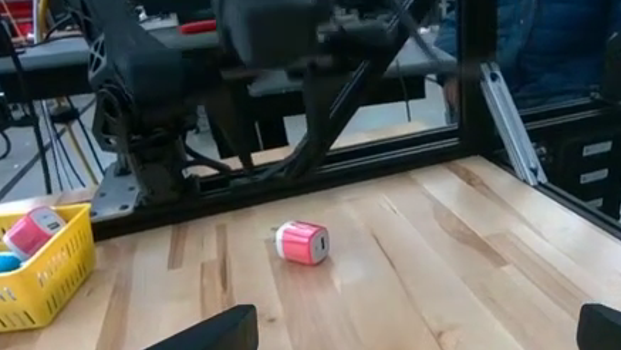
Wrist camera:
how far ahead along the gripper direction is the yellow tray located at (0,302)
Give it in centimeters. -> 19.1
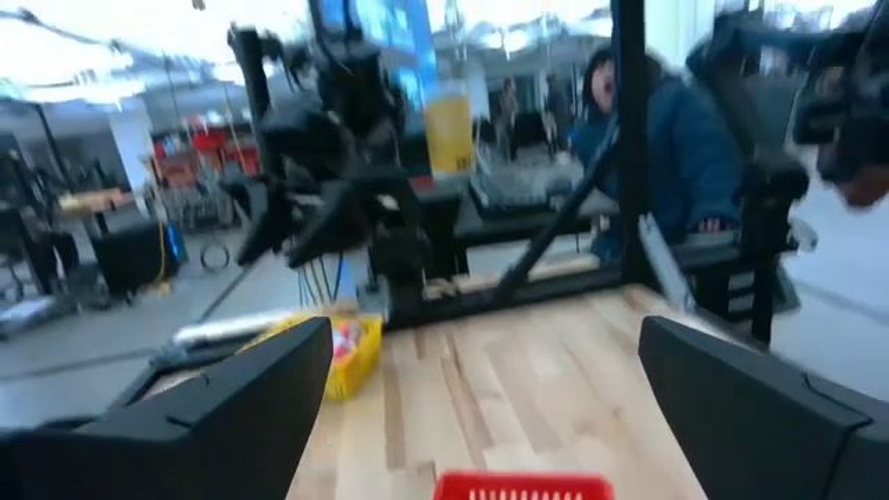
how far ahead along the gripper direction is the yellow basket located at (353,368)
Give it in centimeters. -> 34.6
